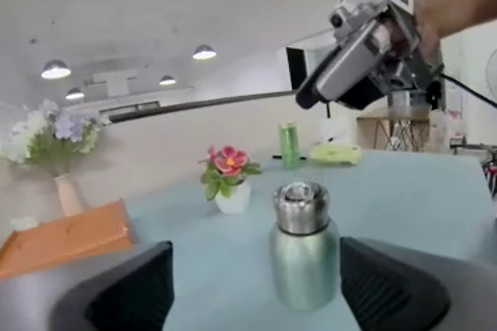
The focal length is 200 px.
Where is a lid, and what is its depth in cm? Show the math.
Position in the image: (299, 203)
Opposite edges: (274, 208), (327, 208)
Size in the image = 327 − 274 = 53 px
Physical size ≈ 4.6 cm
Distance = focal length × physical size ÷ size in the image = 200 × 4.6 ÷ 53 = 17.4 cm
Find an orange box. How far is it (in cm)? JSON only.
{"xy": [101, 230], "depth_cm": 25.8}
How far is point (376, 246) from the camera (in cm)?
6.8
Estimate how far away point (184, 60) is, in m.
5.245
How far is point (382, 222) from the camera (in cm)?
30.6
